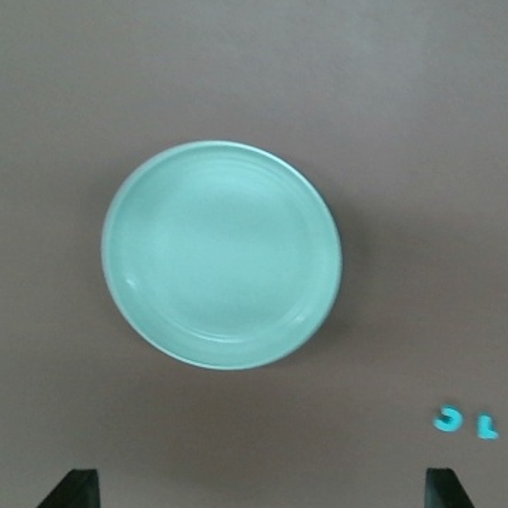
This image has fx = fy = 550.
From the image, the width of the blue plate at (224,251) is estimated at 19.8cm.
